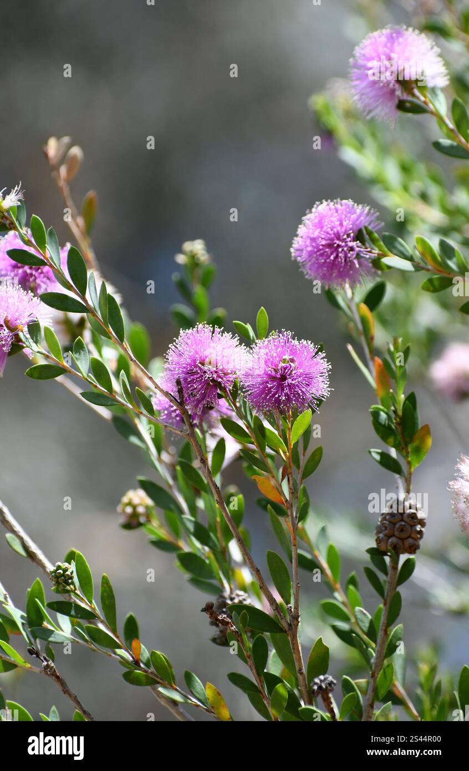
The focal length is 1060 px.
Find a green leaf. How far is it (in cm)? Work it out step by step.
Pixel: (108, 602)
Opposite edges: (103, 573), (116, 633)
Span in pixels = sqrt((116 - 103)^2 + (633 - 573)^2) = 61 px
Real span: about 1.9 cm
Distance = focal length * real span / span in pixels = 1060 * 1.9 / 61 = 33.0 cm
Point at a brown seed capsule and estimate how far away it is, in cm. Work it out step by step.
Pixel: (401, 527)
Opposite edges: (387, 551), (413, 501)
Span in pixels = sqrt((413 - 387)^2 + (551 - 501)^2) = 56 px
Real span: about 1.7 cm
Distance = focal length * real span / span in pixels = 1060 * 1.7 / 56 = 32.2 cm
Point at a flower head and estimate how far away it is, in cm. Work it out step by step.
Pixel: (393, 69)
Opposite edges: (355, 96), (433, 42)
Span in pixels = sqrt((433 - 355)^2 + (96 - 42)^2) = 95 px
Real span: about 3.3 cm
Distance = focal length * real span / span in pixels = 1060 * 3.3 / 95 = 36.8 cm
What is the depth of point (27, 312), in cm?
31.6
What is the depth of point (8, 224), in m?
0.318
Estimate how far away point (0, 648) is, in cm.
33.0
